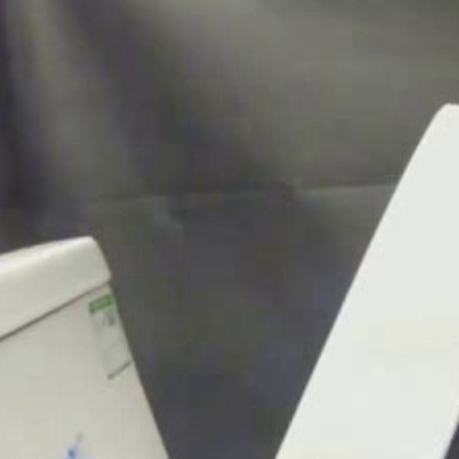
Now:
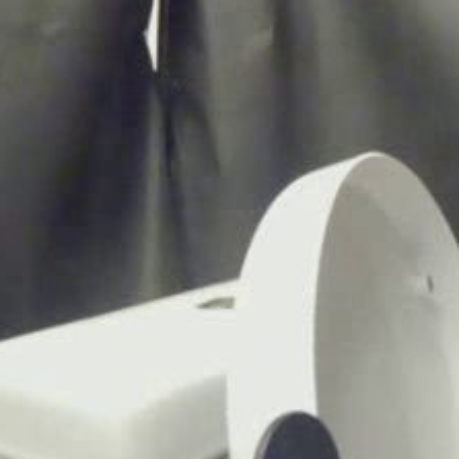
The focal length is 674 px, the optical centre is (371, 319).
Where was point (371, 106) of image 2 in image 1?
[87, 84]
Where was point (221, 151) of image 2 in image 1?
out of view
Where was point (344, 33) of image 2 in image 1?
[51, 19]
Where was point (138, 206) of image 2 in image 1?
out of view
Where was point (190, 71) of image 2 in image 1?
out of view
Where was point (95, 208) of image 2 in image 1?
out of view
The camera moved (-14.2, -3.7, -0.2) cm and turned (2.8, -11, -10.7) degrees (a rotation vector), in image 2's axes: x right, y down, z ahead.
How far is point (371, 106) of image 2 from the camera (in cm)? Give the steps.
Same point in image 1: (87, 84)
Lens distortion: too large to triangulate
Depth by eye ~ 79.3 cm
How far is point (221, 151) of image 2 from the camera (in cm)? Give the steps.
Same point in image 1: out of view, so can't triangulate
Depth by eye ~ 70.5 cm
